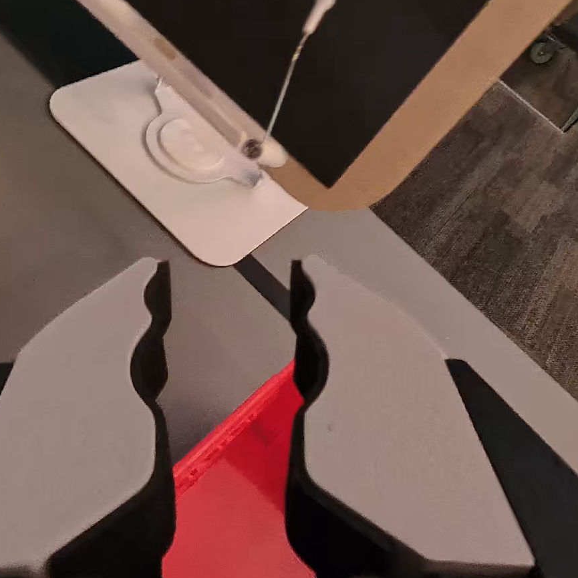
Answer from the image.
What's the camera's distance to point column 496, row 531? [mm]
69 mm
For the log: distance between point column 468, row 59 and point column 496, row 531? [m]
0.274 m
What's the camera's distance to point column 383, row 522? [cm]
6.9 cm
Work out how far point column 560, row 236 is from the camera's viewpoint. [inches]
82.6 in
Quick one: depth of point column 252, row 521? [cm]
34.8 cm
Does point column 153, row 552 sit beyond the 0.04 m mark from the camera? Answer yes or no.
yes
